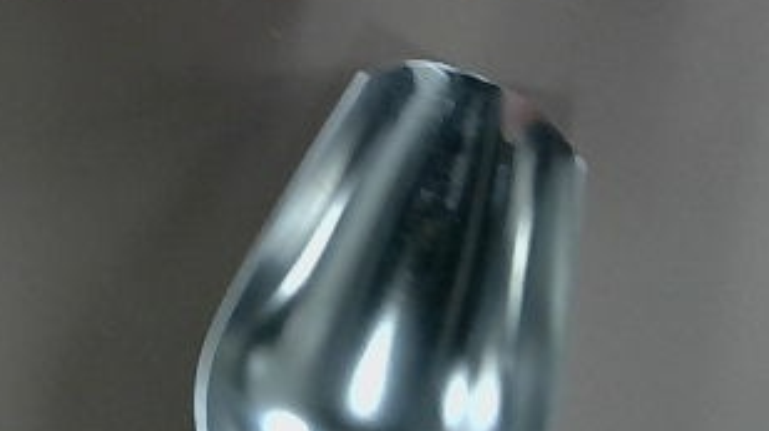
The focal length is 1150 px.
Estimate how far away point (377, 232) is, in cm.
33.0
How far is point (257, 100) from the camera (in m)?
0.36
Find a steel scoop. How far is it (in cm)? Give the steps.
Position in the image: (382, 355)
Edge pixels: (202, 349), (552, 399)
Span in the image = √((552 - 202)² + (399 - 349)²) = 354 px
Real span ≈ 10.3 cm
Depth = focal length × real span / span in the image = 1150 × 10.3 / 354 = 33.5 cm
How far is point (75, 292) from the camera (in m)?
0.36
